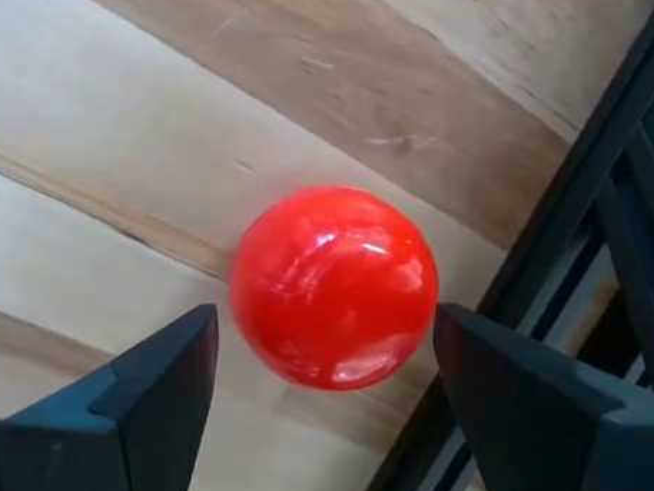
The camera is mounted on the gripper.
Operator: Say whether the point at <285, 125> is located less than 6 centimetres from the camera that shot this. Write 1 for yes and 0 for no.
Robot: 0
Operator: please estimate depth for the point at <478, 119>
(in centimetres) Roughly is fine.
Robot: 15 centimetres
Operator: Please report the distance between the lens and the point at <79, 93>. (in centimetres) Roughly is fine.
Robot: 11 centimetres
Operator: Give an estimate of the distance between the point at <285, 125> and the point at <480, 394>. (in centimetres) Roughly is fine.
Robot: 9 centimetres
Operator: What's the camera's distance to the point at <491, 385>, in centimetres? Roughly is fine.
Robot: 8 centimetres
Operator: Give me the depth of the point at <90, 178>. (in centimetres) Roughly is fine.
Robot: 12 centimetres
